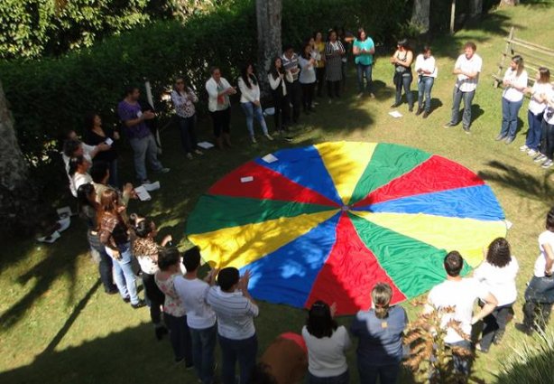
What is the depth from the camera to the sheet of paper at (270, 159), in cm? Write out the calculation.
Edges: (261, 158), (278, 159)
Real size parallel to the image plane ~ 34.7 cm
Size in the image = sqrt((278 - 261)**2 + (159 - 158)**2) = 17 px
Focal length ~ 520 px
Depth = focal length * real size / size in the image = 520 * 34.7 / 17 = 1061.4 cm
